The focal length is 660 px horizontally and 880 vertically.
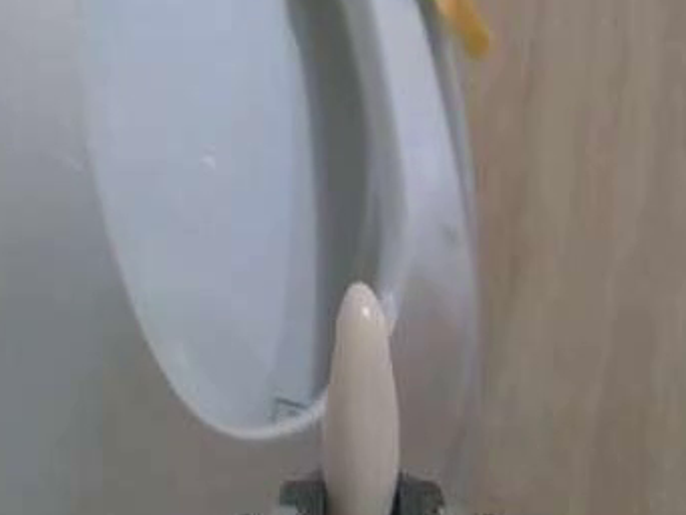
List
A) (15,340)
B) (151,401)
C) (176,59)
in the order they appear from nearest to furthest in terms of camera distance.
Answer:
(15,340)
(151,401)
(176,59)

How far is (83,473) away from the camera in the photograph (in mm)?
237

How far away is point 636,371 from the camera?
66.0cm

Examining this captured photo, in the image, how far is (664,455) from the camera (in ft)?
2.059

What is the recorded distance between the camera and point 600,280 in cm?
70.4

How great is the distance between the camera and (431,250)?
40.5 centimetres

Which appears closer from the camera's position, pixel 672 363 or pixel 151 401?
pixel 151 401

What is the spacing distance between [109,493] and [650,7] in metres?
0.720

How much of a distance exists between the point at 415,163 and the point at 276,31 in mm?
102

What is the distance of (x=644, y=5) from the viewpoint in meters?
0.752

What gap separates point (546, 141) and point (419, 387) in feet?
1.498

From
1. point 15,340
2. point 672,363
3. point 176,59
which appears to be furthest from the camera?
point 672,363

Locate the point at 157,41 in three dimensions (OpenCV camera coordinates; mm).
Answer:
(-92, -79, 323)

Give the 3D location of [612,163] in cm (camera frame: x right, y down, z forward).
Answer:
(29.4, -7.7, 72.8)

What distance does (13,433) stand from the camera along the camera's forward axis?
217 millimetres

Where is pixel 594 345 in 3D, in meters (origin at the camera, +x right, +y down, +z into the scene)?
(0.263, 0.070, 0.692)

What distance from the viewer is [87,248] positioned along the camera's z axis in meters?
0.225

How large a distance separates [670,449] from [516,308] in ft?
0.643

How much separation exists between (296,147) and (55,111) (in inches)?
7.85

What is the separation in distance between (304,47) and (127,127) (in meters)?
0.138

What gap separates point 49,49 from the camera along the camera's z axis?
213mm

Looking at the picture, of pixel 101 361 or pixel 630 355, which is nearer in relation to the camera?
pixel 101 361

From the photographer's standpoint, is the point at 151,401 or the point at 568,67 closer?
the point at 151,401
